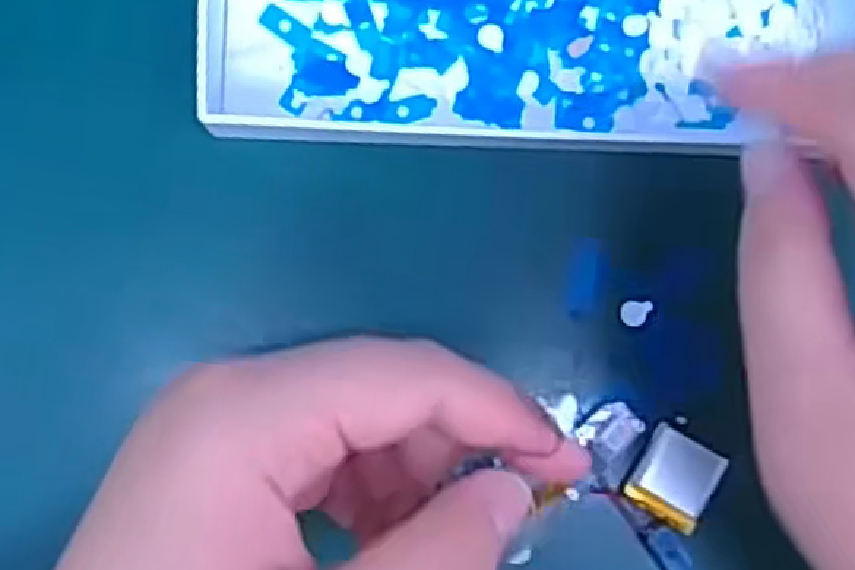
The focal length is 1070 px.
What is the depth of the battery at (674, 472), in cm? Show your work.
Edge pixels: (696, 441), (651, 518)
Physical span ≈ 2.4 cm
Span in pixels = √((696 − 651)² + (518 − 441)²) = 89 px
Distance from the camera = focal length × physical span / span in pixels = 1070 × 2.4 / 89 = 28.9 cm
